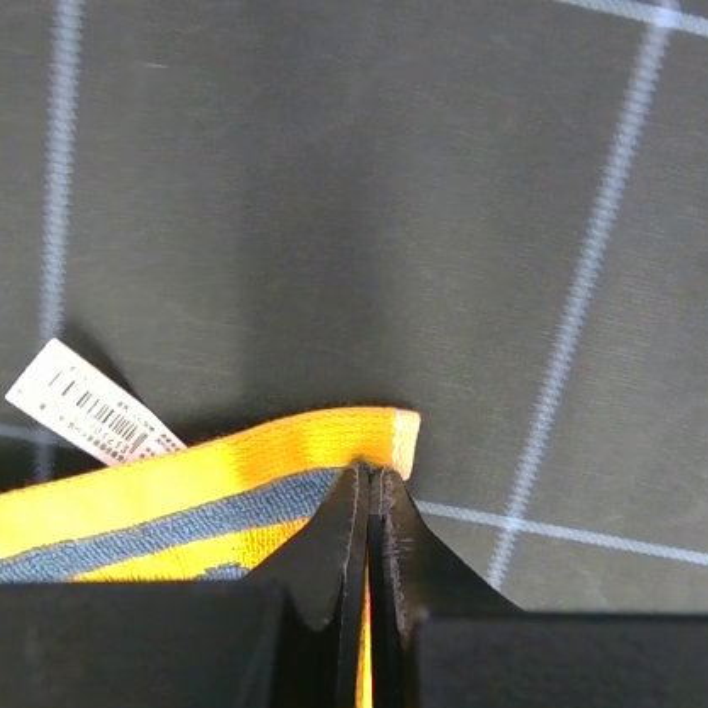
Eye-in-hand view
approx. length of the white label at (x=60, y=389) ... 3.2 cm
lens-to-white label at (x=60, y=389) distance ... 14.5 cm
